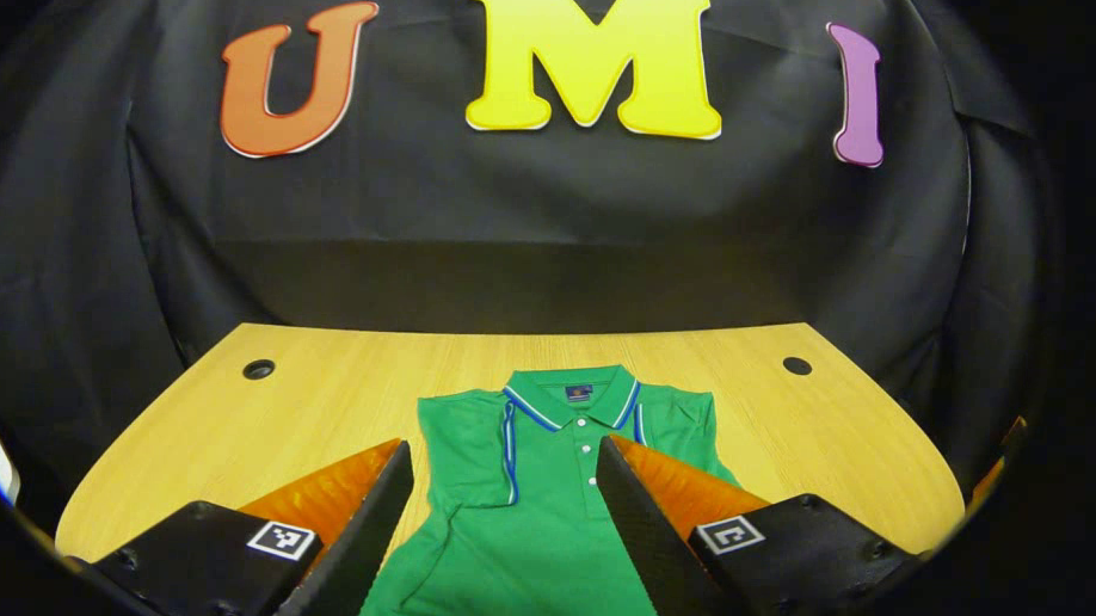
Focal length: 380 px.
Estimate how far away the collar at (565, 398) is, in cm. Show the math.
Actual size ≈ 15.1 cm
Endpoints: (510, 399), (637, 397)
Size in pixels = √((637 − 510)² + (399 − 397)²) = 127 px
Depth = focal length × actual size ÷ size in pixels = 380 × 15.1 ÷ 127 = 45.2 cm
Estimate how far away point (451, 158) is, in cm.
46.9
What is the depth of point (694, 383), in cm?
44.6
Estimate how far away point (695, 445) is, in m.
0.33
